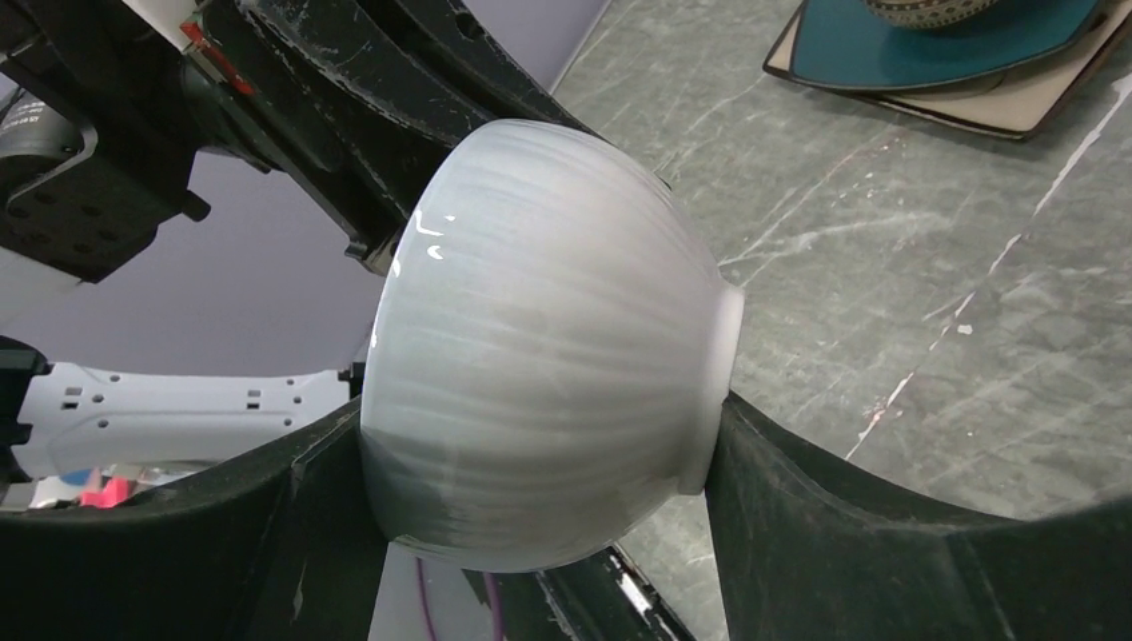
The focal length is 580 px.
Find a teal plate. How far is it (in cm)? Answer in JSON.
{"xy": [859, 54], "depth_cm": 40.2}
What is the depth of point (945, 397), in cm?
32.9
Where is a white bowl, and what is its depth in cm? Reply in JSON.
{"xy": [555, 327], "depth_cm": 10.5}
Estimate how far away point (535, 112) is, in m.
0.17
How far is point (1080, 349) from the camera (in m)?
0.30
